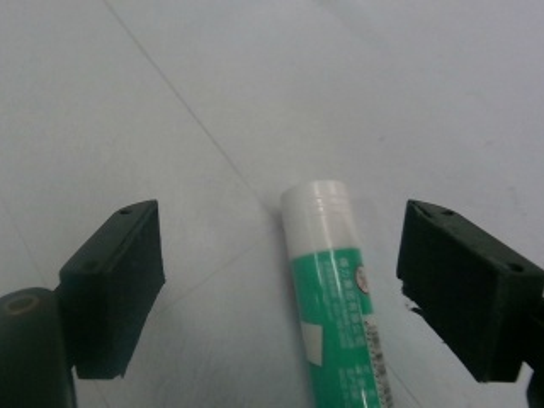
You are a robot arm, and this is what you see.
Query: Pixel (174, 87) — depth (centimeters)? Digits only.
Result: 17
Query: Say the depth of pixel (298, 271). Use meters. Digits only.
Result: 0.13
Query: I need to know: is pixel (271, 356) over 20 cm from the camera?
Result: No.
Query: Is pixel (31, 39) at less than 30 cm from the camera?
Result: Yes.
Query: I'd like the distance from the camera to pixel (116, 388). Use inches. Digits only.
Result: 5
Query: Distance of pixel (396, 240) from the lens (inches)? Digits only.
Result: 6
